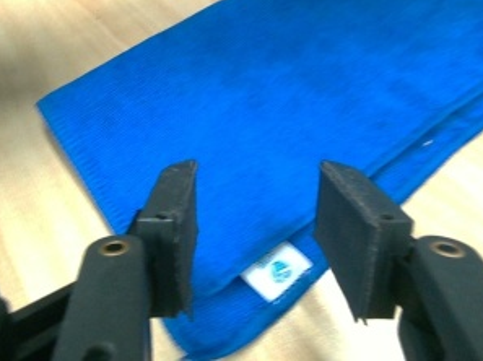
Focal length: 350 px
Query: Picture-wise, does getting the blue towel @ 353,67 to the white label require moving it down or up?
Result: Down
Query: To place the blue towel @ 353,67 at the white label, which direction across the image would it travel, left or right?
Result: Left
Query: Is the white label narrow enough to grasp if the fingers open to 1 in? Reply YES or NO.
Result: YES
